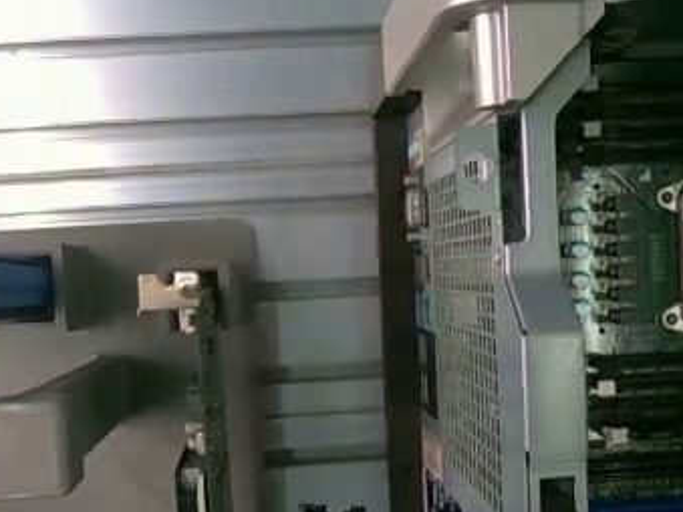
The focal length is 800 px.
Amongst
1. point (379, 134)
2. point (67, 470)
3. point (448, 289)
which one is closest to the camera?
point (67, 470)

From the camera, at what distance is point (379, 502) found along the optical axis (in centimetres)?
38.0

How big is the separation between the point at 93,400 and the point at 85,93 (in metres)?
0.156

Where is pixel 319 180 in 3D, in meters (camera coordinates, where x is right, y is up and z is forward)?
(-0.011, 0.036, 0.382)

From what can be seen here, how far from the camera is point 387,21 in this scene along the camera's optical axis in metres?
0.315

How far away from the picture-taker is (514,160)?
23.4 centimetres

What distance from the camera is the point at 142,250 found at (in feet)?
1.212

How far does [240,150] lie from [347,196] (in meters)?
0.055

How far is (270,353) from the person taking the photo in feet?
1.242

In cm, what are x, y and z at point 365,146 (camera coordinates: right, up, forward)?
(1.1, 5.2, 38.4)

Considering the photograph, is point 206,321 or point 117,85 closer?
point 206,321

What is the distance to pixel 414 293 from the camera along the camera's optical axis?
36.6 centimetres

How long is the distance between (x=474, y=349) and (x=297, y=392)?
134mm

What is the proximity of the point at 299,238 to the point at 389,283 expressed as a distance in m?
0.050

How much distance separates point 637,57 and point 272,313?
203mm

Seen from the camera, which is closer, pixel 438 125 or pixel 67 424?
pixel 67 424

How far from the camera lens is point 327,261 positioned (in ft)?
1.252

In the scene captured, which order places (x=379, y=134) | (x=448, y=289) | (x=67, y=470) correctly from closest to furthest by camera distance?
(x=67, y=470), (x=448, y=289), (x=379, y=134)

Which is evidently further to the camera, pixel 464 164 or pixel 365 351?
pixel 365 351

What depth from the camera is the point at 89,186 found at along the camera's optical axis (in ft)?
1.225

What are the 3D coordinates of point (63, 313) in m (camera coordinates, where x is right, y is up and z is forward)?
(-0.117, -0.024, 0.326)

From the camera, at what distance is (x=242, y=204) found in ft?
1.243

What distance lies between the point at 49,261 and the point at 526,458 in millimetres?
214
